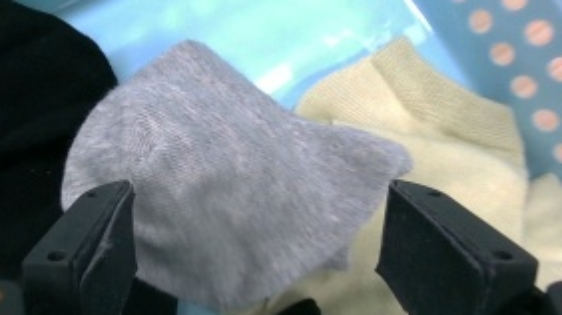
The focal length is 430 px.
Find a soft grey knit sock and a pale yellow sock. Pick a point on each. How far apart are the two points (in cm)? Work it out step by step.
Soft grey knit sock: pixel (260, 182), depth ≈ 12.1 cm
Pale yellow sock: pixel (389, 96), depth ≈ 17.1 cm
Offset across the image ≈ 6.6 cm
Depth offset = 17.1 − 12.1 = 5.0 cm
Distance = √(offset across the image² + depth offset²) = √(6.6² + 5.0²) = 8.3 cm
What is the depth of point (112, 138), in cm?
11.0
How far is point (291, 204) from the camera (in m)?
0.122
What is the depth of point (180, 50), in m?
0.134
